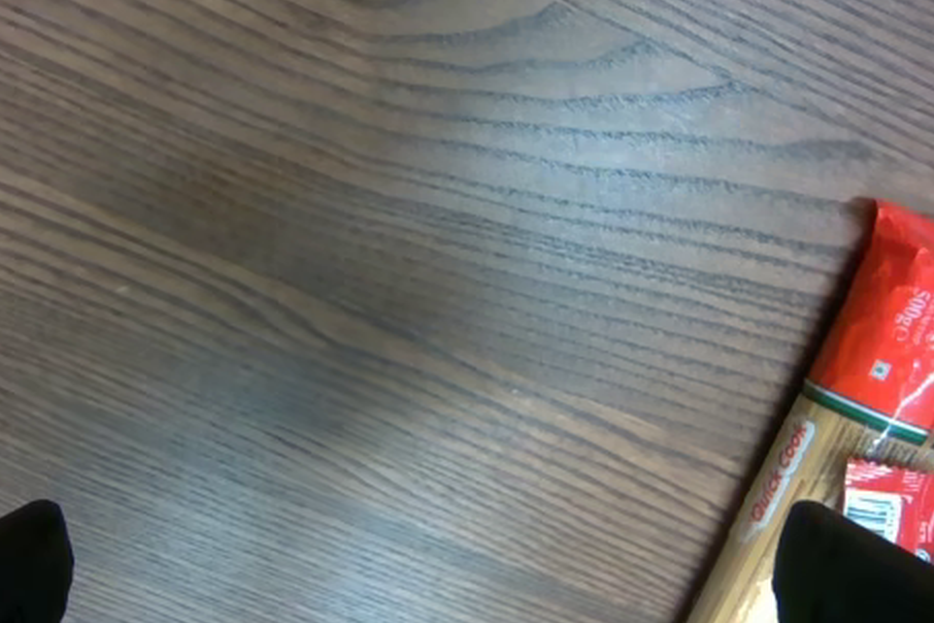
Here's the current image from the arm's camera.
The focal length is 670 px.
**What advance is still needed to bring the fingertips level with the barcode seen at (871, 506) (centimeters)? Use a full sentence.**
Depth-wise, along the approach, the barcode seen at (871, 506) lies in front of the fingers by 9.3 cm.

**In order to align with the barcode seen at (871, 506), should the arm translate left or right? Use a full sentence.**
Relative to my fingers, the barcode seen at (871, 506) is on my right.

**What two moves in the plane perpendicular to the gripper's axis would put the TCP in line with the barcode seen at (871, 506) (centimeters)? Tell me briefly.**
Move 14.8 cm right and 8.0 cm down.

